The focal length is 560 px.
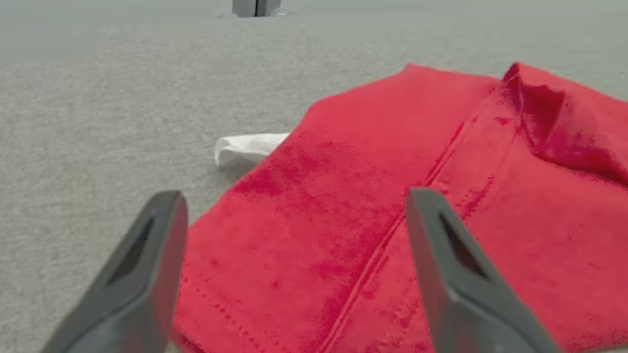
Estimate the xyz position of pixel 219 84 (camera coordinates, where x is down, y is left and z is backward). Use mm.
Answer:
(-46, 48, -276)

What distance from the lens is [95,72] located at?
0.27m

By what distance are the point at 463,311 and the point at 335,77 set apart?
0.24 metres

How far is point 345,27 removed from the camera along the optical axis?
1.221 ft

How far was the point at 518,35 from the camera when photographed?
1.368 ft

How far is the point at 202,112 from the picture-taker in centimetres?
25.3

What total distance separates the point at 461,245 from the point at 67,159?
0.567ft

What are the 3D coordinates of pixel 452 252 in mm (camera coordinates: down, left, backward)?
(12, -22, -90)

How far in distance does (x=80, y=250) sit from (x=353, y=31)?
0.25m

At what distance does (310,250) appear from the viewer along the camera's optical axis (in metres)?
0.17

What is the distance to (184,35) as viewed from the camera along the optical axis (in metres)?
0.33

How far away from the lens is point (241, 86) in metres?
0.28

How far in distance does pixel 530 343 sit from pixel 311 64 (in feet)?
0.84

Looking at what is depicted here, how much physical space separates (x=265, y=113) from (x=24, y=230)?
0.378 feet

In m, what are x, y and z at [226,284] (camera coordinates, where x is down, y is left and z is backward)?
(0.032, 0.026, -0.168)

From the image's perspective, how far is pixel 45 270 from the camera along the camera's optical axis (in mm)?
175

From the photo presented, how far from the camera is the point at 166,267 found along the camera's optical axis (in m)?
0.09

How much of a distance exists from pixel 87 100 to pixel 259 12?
425 millimetres
